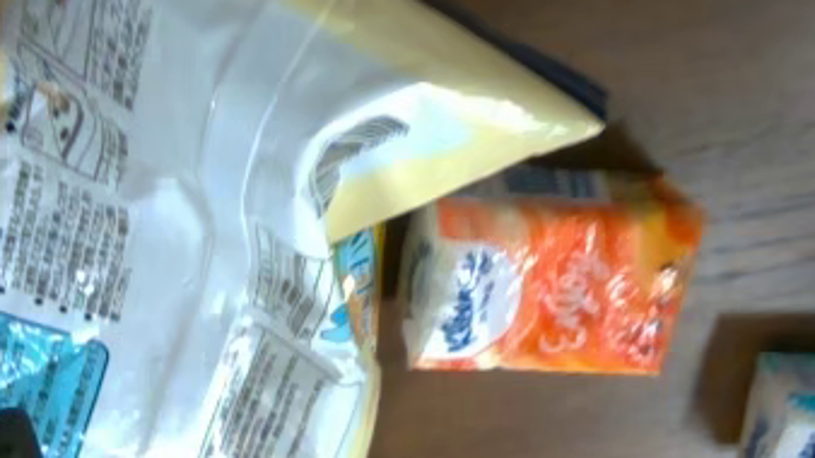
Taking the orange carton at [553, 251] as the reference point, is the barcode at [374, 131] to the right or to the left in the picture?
left

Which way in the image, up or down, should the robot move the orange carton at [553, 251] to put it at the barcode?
up

